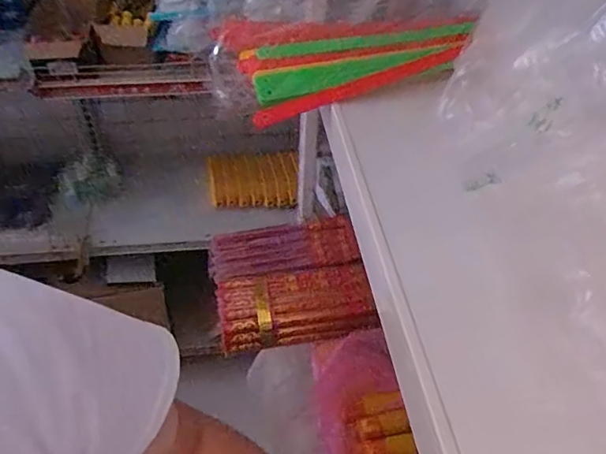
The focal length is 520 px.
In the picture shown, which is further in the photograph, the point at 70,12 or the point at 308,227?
the point at 70,12

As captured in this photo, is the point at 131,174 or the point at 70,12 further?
the point at 131,174

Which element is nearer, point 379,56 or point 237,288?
point 379,56

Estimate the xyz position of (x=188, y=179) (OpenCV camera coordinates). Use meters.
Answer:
(-0.295, -0.123, 1.343)

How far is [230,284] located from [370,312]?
216 mm

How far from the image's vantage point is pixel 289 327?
0.76m

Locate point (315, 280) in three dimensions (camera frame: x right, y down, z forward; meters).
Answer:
(0.019, 0.083, 0.806)

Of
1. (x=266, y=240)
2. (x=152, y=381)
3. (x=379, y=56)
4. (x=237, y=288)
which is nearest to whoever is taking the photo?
(x=152, y=381)

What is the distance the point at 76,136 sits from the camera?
1.28 meters

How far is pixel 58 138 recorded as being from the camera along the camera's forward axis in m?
1.27

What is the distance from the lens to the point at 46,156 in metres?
1.26

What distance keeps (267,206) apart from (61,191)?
0.51 m

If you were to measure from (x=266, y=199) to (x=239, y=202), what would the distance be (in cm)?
6.9

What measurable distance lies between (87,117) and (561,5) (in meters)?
1.15

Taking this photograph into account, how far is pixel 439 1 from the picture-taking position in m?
1.25

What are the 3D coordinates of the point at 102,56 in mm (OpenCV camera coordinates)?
(-410, -351, 1073)

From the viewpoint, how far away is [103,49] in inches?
41.34

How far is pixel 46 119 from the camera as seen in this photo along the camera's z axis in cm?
123.8

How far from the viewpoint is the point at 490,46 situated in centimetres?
43.8

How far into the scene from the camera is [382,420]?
0.62 m

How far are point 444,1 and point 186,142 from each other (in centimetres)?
71.7

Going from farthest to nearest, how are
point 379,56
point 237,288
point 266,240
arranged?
point 266,240, point 237,288, point 379,56

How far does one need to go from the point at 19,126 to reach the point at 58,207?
20.9 centimetres
